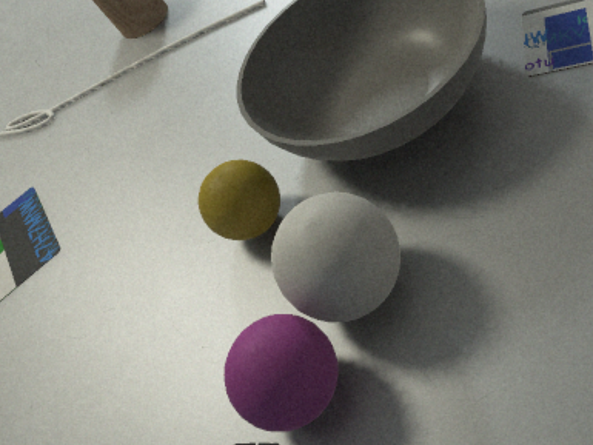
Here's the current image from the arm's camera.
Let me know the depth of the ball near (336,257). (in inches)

10.3 inches

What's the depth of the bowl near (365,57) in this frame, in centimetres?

39.5 centimetres

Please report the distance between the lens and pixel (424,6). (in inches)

14.7 inches

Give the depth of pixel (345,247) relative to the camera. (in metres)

0.261 metres

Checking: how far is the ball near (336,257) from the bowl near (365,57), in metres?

0.180 metres

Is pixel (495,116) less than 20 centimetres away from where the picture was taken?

no

